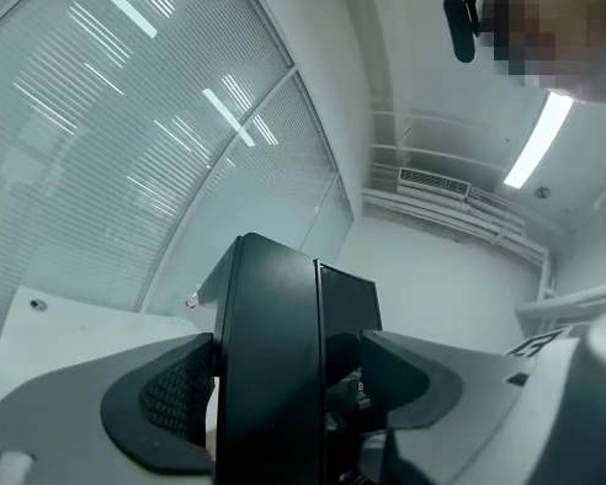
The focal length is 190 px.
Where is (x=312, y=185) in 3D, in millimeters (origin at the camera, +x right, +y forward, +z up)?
(84, 1578, 497)

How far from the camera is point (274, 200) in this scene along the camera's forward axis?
1.244 meters

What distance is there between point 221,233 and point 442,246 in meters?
2.941

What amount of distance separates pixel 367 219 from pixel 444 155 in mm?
1448

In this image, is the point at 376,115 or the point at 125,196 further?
the point at 376,115

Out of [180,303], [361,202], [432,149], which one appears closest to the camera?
[180,303]

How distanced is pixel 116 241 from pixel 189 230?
0.329 m

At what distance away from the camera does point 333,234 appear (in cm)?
231.5

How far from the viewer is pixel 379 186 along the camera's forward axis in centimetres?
293.5

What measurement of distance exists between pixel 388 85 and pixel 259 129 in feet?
6.438

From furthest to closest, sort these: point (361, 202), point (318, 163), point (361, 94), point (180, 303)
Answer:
point (361, 202), point (361, 94), point (318, 163), point (180, 303)

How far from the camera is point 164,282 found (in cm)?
74.4

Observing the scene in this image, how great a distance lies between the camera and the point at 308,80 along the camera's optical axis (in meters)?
1.081

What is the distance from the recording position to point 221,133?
30.01 inches

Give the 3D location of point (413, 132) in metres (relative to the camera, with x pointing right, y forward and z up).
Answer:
(1.468, 2.082, 1.441)

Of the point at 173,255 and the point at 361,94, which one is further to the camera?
the point at 361,94

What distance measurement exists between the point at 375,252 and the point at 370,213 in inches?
28.38

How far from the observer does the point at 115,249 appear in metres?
0.528

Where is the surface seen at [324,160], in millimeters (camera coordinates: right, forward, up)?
(205, 1630, 751)

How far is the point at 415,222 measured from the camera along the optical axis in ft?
8.998

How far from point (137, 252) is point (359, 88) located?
96.72 inches

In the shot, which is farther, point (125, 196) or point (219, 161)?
point (219, 161)

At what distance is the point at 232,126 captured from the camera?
79.2 centimetres
